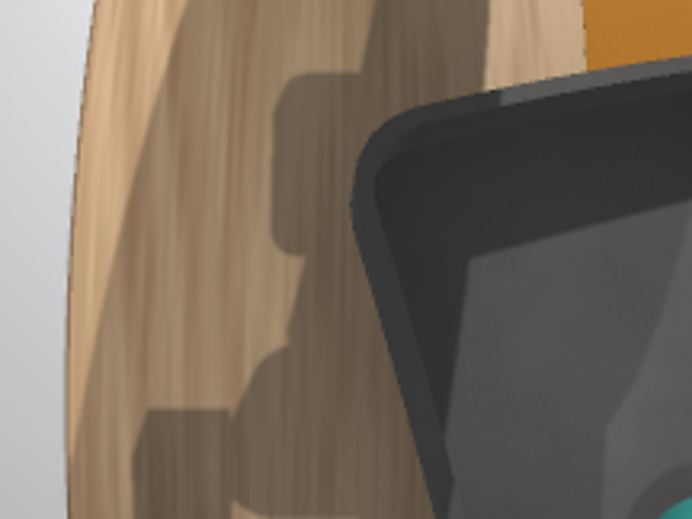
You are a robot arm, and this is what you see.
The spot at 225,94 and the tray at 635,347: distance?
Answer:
~13.1 cm
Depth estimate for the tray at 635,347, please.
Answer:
~17.1 cm
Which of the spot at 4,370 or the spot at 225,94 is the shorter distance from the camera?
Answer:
the spot at 225,94
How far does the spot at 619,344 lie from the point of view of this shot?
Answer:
~17.1 cm
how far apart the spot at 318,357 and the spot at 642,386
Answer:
~8.9 cm
